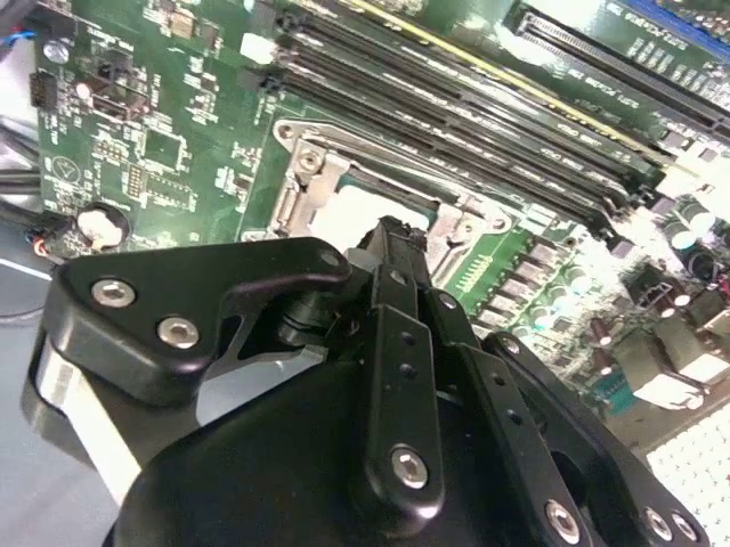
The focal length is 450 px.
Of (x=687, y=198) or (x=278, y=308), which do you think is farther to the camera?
(x=687, y=198)

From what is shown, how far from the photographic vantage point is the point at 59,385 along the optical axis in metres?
0.07

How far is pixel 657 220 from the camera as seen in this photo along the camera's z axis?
181 millimetres

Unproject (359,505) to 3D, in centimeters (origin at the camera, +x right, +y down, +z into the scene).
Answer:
(0.0, 3.1, 6.1)

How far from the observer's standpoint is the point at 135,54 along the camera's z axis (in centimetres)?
16.3

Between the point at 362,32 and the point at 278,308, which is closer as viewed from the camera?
the point at 278,308

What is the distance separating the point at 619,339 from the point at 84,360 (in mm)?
229

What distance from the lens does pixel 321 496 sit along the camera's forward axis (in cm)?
6.1

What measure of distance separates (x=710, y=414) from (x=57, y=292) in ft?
0.79

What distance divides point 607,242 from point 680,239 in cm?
3.1

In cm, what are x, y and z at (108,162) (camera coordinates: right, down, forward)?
(-10.8, -4.6, 19.1)

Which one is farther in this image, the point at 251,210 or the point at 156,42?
the point at 251,210

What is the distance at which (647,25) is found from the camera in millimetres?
141

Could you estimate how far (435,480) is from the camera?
6.3 centimetres

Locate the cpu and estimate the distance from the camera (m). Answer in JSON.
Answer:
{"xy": [348, 210], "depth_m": 0.185}

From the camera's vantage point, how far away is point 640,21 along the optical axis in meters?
0.14

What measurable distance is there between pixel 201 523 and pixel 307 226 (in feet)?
0.49

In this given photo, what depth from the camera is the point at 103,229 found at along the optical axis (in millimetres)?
205
